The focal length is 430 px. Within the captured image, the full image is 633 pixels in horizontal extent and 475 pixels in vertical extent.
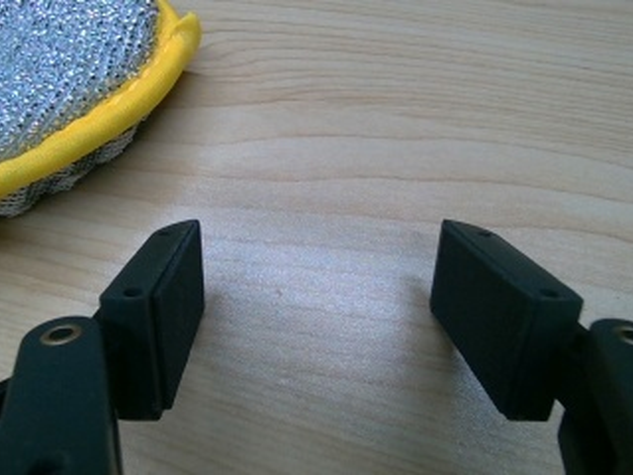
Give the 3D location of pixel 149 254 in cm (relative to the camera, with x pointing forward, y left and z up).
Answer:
(7.6, 3.1, -0.3)

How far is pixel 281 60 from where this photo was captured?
151 mm

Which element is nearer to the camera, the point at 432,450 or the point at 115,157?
the point at 432,450

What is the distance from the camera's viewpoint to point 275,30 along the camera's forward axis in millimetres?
159

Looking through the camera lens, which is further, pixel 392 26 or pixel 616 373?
pixel 392 26

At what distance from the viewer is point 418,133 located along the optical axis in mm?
137

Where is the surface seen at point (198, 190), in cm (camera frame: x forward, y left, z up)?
(12.2, 3.4, 1.3)

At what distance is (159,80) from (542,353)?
0.353ft

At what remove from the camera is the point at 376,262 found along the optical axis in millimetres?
115

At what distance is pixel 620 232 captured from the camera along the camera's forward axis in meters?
0.12

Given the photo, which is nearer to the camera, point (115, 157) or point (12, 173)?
point (12, 173)

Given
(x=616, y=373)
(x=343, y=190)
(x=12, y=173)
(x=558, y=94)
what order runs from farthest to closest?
(x=558, y=94) > (x=343, y=190) > (x=12, y=173) > (x=616, y=373)

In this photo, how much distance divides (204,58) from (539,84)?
4.56 inches

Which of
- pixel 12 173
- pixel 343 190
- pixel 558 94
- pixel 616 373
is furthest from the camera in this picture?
pixel 558 94

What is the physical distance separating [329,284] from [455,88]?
85 millimetres

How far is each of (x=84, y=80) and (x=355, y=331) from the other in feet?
0.30

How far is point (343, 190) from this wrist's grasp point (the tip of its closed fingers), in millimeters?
25

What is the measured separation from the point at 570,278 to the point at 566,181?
3.2 cm

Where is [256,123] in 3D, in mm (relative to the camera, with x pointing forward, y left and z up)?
(136, 19, 36)

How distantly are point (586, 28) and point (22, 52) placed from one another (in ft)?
0.62

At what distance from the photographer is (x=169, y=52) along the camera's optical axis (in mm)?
119

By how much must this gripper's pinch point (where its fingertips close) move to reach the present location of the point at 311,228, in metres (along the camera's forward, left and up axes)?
(0.006, 0.002, 0.009)

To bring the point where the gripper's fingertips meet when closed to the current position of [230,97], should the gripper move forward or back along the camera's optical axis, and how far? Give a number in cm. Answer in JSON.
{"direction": "forward", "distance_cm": 2.8}

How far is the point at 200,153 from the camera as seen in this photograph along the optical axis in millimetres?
129

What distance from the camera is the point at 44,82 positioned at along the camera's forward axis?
101 mm

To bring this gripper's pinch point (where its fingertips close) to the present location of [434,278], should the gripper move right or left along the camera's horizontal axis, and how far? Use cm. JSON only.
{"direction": "right", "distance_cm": 2.7}

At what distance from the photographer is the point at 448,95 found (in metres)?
0.15
